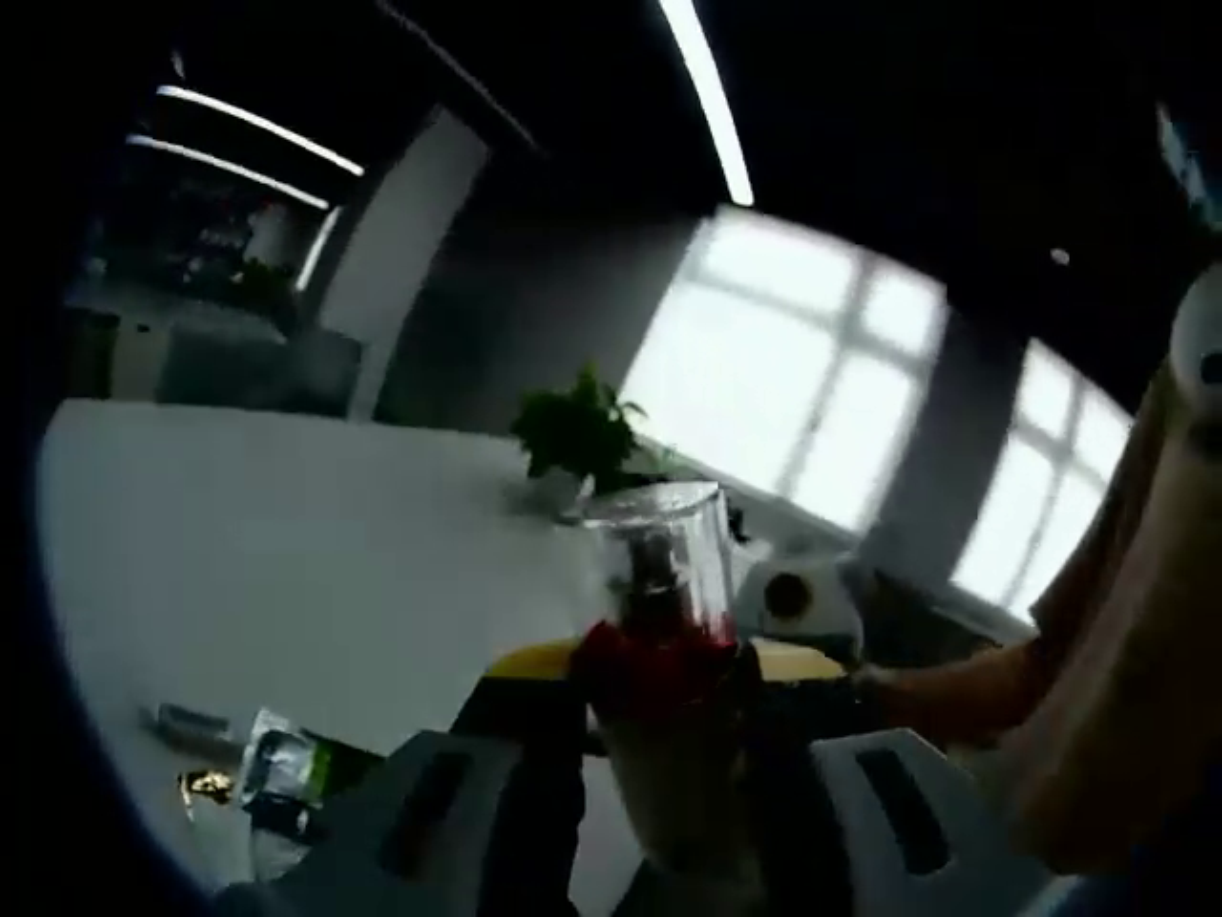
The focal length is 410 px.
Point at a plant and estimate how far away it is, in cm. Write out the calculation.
Pixel: (575, 430)
Opposite edges: (522, 412), (634, 438)
Span in pixels = sqrt((634 - 522)^2 + (438 - 412)^2) = 115 px
Physical span: about 30.9 cm
Depth = focal length * physical span / span in pixels = 410 * 30.9 / 115 = 110.2 cm
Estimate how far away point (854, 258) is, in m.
2.042
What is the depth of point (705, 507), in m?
0.101
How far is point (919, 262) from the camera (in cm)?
187.6
